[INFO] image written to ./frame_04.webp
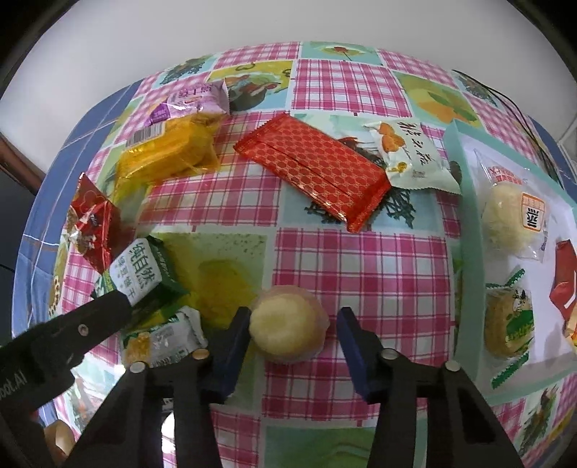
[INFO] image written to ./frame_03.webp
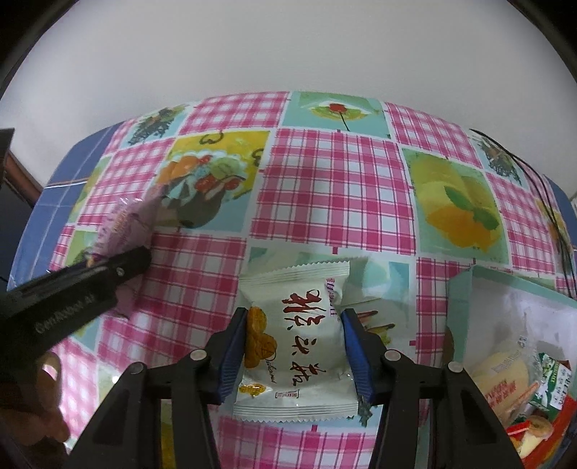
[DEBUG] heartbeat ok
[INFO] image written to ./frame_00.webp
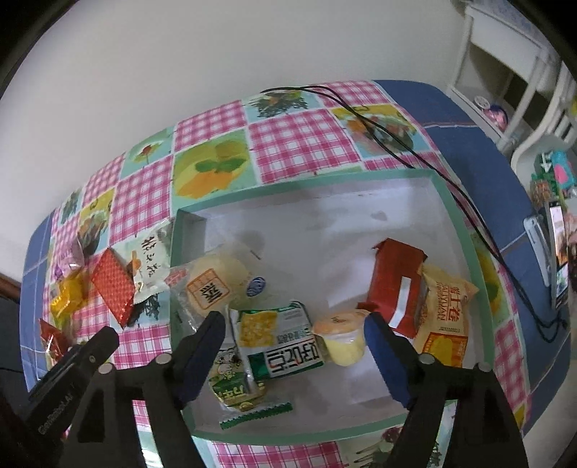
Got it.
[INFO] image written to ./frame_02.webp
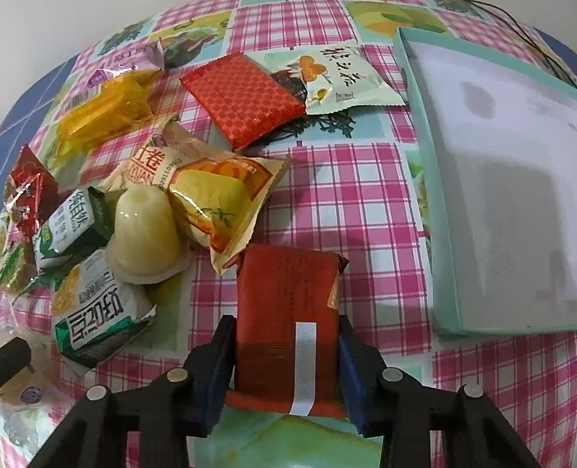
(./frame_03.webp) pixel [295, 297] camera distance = 0.11 m
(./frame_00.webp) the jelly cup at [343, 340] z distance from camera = 0.14 m
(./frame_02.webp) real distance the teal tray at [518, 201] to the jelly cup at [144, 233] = 0.22 m
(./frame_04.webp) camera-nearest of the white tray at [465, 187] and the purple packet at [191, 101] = the white tray
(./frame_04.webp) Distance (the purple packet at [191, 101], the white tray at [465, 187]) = 0.24 m
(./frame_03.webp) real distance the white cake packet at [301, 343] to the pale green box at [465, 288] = 0.11 m
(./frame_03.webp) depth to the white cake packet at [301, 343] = 0.10 m
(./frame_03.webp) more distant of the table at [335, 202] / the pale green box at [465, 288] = the table
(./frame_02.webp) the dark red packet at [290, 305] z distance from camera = 0.10 m
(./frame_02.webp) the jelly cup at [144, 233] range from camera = 0.12 m
